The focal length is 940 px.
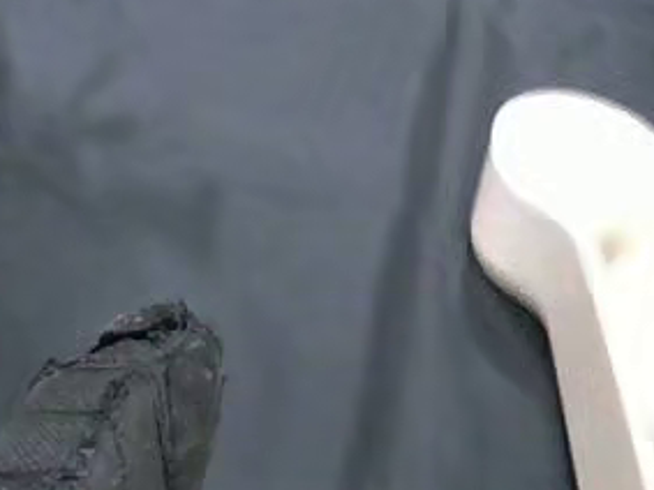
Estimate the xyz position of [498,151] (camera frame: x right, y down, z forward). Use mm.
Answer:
(48, -26, 260)

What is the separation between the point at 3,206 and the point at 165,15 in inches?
4.38

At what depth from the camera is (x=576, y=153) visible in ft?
0.87

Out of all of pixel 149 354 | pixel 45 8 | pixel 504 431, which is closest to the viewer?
pixel 149 354

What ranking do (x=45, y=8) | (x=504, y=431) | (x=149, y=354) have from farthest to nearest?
(x=45, y=8), (x=504, y=431), (x=149, y=354)

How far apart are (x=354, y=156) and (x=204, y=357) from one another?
0.20 m

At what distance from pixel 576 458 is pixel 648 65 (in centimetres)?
20.8

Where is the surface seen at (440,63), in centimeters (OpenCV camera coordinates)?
(4.2, -6.6, 34.3)

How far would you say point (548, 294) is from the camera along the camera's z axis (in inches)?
9.47

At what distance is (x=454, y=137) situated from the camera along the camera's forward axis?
31.0 centimetres

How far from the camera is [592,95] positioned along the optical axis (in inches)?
13.41

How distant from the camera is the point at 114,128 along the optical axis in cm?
28.9

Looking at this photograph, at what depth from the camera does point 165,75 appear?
313mm

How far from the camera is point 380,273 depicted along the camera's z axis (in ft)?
0.85

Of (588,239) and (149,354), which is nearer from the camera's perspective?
(149,354)

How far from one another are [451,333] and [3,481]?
18.4 centimetres

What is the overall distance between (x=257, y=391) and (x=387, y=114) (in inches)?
4.86

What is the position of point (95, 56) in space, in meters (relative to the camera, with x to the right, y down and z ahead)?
(-0.073, -0.061, 0.315)

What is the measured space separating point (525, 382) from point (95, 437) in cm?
17.7

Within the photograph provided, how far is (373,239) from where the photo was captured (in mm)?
270

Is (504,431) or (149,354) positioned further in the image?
(504,431)

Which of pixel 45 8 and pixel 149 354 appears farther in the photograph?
pixel 45 8

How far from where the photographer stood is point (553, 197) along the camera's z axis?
0.810ft
